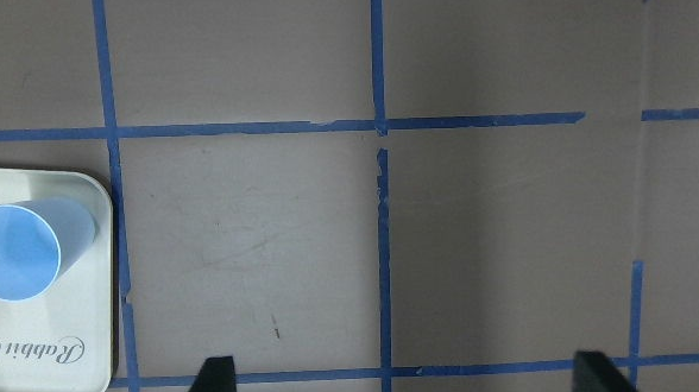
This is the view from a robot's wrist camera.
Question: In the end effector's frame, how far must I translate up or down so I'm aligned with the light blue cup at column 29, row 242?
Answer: down 4.6 cm

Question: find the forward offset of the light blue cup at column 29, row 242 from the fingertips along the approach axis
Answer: approximately 32.3 cm

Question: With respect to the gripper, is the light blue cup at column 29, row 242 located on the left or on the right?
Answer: left

